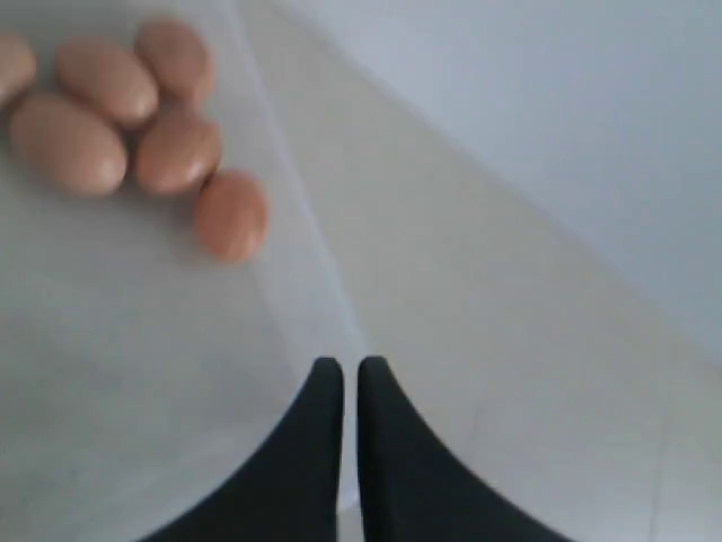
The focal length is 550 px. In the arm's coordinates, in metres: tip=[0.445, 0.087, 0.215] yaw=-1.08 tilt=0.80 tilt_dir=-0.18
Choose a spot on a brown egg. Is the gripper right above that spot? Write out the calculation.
Brown egg: pixel (63, 140)
Going straight down, the gripper lands at: (126, 386)
Offset right in the picture ≈ -0.047 m
Offset up in the picture ≈ 0.117 m
Picture right, in the arm's axes = (cos(yaw), sin(yaw)) = (cos(-1.08), sin(-1.08)) = (0.471, -0.882)
Picture up, in the arm's axes = (-sin(yaw), cos(yaw)) = (0.882, 0.471)
Move = offset right × picture right + offset up × picture up = -0.047 × (0.471, -0.882) + 0.117 × (0.882, 0.471) = (0.081, 0.097) m
Goal = tip + move = (0.445, 0.087) + (0.081, 0.097) = (0.526, 0.184) m
Distance to move = √(0.081² + 0.097²) = 0.126 m
Lined up (within 0.02 m)? 0.126 ≥ 0.02, so no
